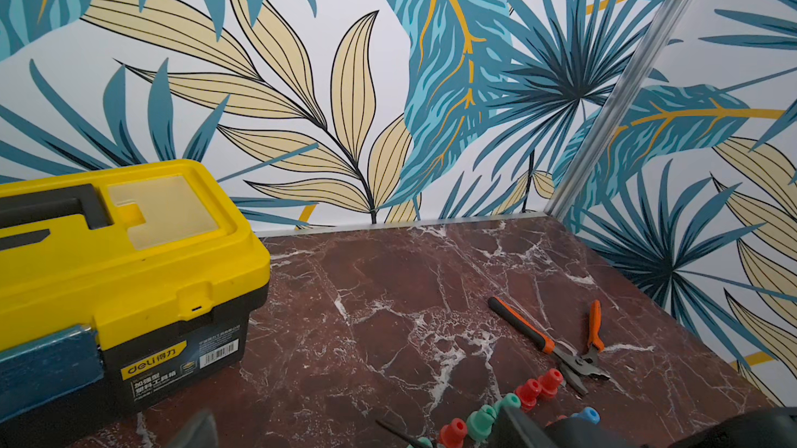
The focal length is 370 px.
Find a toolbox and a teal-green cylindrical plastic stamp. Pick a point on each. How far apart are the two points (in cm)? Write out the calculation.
Toolbox: pixel (36, 304), depth: about 23.6 cm
Teal-green cylindrical plastic stamp: pixel (482, 419), depth: about 41.3 cm
Offset across the image: about 38.5 cm
Depth offset = 41.3 - 23.6 = 17.7 cm
Distance = sqrt(offset across the image^2 + depth offset^2) = sqrt(38.5^2 + 17.7^2) = 42.4 cm
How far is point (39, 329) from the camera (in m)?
0.241
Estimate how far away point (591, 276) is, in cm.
75.2
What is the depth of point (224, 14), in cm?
45.0
